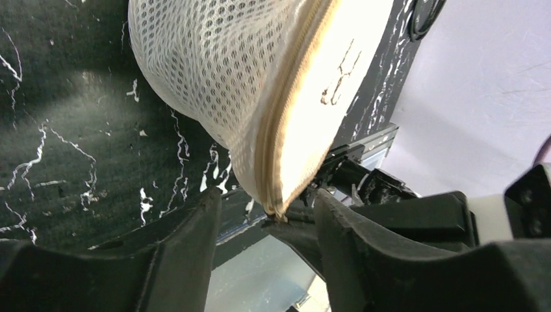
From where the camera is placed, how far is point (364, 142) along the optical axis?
609mm

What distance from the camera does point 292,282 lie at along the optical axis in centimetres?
69.2

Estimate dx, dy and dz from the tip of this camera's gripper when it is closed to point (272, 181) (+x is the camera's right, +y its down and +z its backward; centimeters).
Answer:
(0.3, -0.6, 0.0)

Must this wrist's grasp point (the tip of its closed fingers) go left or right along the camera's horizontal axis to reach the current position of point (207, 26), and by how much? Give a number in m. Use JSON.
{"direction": "left", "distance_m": 0.028}

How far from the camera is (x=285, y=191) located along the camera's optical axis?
171mm

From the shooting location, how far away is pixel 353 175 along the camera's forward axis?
0.507 meters

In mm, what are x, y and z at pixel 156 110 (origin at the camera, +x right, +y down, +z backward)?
(-90, -38, -220)

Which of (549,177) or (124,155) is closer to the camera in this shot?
(549,177)

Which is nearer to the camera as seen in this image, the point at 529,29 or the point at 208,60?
the point at 208,60

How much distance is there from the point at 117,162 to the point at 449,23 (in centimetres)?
67.5

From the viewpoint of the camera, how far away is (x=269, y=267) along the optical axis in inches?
21.30

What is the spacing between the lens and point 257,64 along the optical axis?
127 millimetres

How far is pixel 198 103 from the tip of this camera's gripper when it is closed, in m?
0.061

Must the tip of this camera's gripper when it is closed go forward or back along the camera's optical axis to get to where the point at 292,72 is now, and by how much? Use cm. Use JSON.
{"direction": "back", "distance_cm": 3.5}

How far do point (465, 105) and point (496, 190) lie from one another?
19.6 centimetres

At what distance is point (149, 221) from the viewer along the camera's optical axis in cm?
26.6

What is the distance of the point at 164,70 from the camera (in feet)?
0.518

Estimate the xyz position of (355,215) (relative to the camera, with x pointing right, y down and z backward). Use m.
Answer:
(0.031, 0.021, -0.104)

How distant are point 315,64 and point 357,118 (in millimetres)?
425

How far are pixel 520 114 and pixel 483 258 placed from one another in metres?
0.692

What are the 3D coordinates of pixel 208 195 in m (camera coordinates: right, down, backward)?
(-0.028, 0.017, -0.130)

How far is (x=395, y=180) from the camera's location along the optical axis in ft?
1.490

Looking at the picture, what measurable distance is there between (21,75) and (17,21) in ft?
0.091

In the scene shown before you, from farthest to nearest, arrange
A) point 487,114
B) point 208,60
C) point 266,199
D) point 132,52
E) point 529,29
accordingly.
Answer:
point 487,114 → point 529,29 → point 132,52 → point 266,199 → point 208,60

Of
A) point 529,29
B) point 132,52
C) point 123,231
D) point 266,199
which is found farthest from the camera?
point 529,29

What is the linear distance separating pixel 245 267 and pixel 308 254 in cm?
29.5
